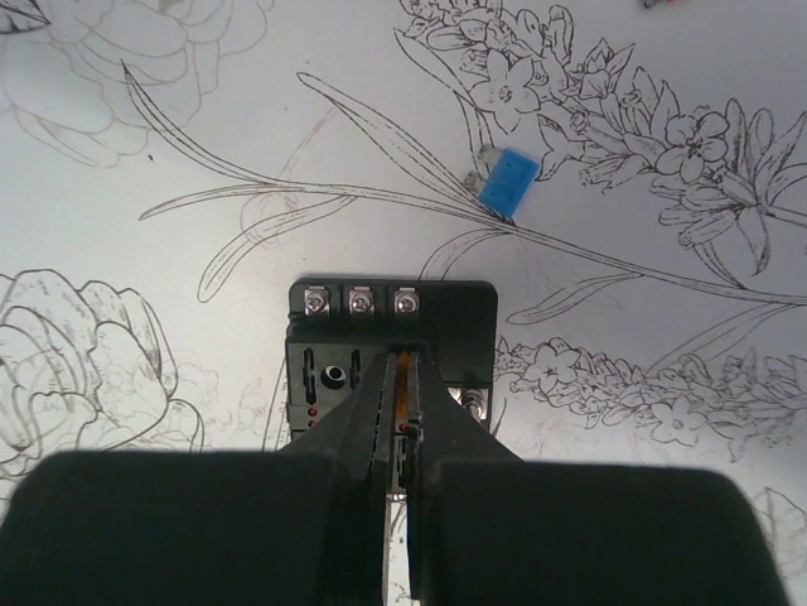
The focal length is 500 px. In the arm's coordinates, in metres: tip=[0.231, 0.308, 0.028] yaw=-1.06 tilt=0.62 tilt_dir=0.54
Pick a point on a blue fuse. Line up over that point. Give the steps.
Blue fuse: at (513, 171)
Spot straight below the gripper: (393, 336)
Gap right in the picture ≈ 0.038 m
Gap up in the picture ≈ 0.056 m
Picture right, in the arm's axes = (cos(yaw), sin(yaw)) = (cos(-1.06), sin(-1.06)) = (0.489, -0.872)
Picture up, in the arm's axes = (-sin(yaw), cos(yaw)) = (0.872, 0.489)
Move = gap right × picture right + gap up × picture up = 0.038 × (0.489, -0.872) + 0.056 × (0.872, 0.489) = (0.067, -0.006) m
New position = tip + move = (0.231, 0.308) + (0.067, -0.006) = (0.298, 0.302) m
Length of the move = √(0.067² + (-0.006)²) = 0.067 m
Lined up before moving (within 0.02 m)? 0.067 ≥ 0.02, so no
